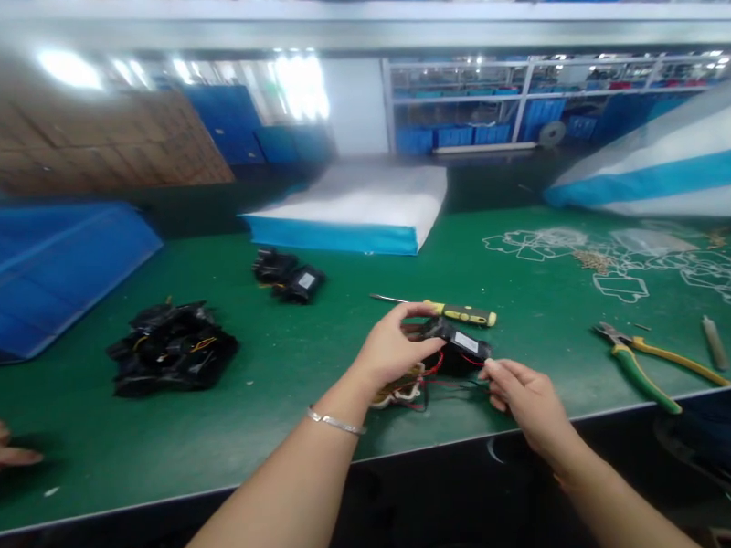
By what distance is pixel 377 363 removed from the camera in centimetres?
29.1

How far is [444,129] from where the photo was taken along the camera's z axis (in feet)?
12.09

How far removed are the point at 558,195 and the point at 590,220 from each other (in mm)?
135

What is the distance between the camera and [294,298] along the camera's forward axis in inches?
20.32

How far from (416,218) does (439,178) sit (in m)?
0.34

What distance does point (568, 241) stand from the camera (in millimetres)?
592

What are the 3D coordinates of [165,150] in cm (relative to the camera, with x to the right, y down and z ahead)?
(-124.7, -105.4, 206.2)

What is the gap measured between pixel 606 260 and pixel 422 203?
1.365 ft

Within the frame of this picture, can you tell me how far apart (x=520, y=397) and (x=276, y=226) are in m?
0.61

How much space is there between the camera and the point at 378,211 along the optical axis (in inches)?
24.51

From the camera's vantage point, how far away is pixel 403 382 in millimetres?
353

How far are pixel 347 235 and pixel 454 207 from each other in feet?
13.15

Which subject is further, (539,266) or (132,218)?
(132,218)

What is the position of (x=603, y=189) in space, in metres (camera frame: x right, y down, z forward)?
(0.592, -0.283, 0.629)

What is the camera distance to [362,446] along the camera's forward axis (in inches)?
13.01

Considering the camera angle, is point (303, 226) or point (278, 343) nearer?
point (278, 343)

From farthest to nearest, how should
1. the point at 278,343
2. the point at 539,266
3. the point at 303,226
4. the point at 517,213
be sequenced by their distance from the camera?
the point at 517,213
the point at 303,226
the point at 539,266
the point at 278,343

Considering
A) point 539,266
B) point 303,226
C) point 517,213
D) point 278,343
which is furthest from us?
point 517,213

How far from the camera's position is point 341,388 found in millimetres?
283

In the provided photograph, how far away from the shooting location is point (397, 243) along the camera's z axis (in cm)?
59.8

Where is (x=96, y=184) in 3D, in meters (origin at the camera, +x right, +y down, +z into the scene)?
(-1.689, -0.767, 2.152)

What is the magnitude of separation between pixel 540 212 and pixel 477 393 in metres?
0.69

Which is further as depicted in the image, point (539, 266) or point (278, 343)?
point (539, 266)
